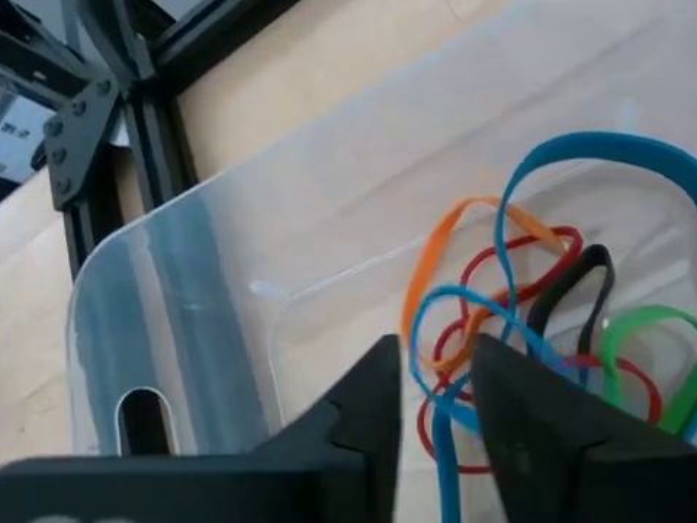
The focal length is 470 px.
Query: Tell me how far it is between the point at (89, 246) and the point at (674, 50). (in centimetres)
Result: It's about 28 centimetres.
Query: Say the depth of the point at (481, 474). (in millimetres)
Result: I'd estimate 161 millimetres.
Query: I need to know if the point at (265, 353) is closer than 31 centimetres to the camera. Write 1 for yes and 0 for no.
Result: 1
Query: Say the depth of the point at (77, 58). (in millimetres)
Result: 1660 millimetres, roughly.
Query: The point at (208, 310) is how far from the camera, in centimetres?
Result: I'd say 22 centimetres.
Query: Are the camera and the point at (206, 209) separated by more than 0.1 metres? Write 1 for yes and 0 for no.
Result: 1
